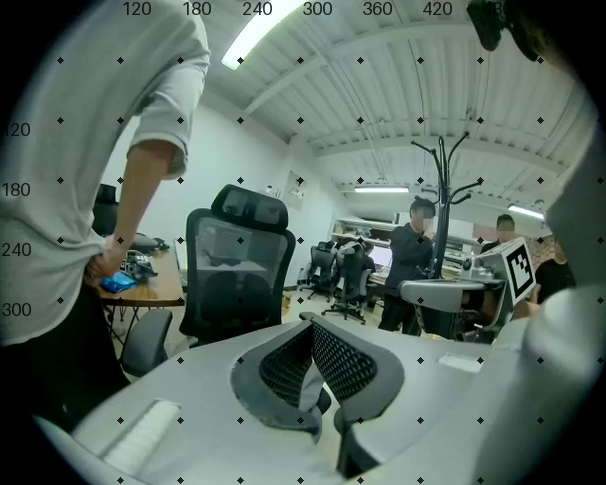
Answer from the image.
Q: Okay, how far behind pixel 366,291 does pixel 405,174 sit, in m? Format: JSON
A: {"estimate_m": 0.6}
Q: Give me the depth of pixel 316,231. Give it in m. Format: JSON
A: {"estimate_m": 3.1}
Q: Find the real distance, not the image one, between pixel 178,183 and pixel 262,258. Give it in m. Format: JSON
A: {"estimate_m": 1.5}
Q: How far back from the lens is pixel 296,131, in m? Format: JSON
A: {"estimate_m": 2.1}
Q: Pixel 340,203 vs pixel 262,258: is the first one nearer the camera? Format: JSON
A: {"estimate": false}
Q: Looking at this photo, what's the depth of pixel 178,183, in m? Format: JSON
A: {"estimate_m": 1.2}
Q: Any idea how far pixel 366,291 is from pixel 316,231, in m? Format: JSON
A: {"estimate_m": 1.7}
